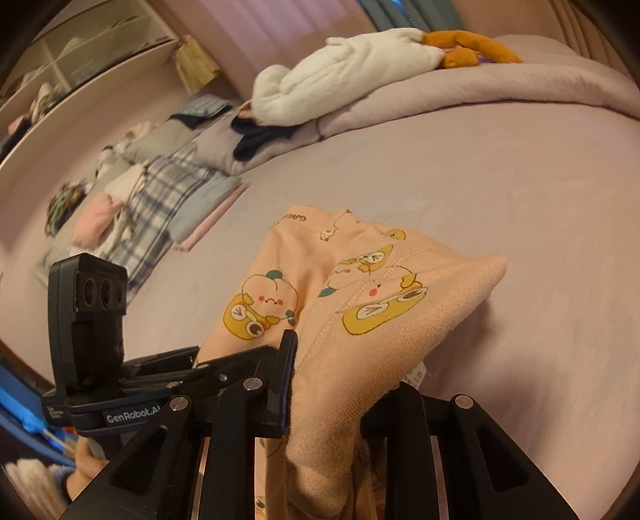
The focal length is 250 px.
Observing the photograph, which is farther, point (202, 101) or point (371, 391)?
point (202, 101)

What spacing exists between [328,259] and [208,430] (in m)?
0.133

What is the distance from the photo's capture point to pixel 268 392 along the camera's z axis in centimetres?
7.7

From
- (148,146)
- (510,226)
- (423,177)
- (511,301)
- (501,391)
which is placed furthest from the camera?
(148,146)

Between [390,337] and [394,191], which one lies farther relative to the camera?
[394,191]

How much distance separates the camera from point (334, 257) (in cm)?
17.2

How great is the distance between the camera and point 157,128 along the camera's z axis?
3.066 ft

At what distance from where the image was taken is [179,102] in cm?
109.8

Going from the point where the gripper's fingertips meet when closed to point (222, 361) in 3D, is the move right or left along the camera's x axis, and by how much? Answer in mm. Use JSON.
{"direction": "left", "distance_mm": 58}

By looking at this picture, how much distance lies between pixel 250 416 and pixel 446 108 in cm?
56.2

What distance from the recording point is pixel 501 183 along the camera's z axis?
20.2 cm

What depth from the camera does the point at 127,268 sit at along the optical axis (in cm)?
61.7

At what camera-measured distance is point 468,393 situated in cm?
11.8

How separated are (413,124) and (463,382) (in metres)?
0.457

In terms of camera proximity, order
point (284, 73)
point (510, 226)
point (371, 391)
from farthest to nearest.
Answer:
1. point (284, 73)
2. point (510, 226)
3. point (371, 391)

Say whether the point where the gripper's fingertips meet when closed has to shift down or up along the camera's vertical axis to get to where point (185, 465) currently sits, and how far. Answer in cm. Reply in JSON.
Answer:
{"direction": "down", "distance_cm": 1.7}

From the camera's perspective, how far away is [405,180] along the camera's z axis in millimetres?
292

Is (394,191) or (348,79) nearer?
(394,191)

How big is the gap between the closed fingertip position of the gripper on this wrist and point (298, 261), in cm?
6.9

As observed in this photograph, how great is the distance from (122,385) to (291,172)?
0.534 m

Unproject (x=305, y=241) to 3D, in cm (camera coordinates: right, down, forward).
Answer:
(-1.1, -2.6, 18.9)

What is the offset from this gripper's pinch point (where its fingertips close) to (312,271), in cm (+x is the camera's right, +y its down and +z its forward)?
(-0.7, -4.0, 4.3)

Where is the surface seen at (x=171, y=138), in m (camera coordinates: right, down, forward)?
(-0.744, -0.686, 0.932)

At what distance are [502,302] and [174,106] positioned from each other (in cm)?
177.8

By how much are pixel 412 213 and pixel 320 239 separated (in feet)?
0.400

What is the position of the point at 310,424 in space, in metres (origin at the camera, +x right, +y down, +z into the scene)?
(-0.003, 0.048, 0.070)

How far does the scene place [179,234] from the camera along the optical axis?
1.840 feet
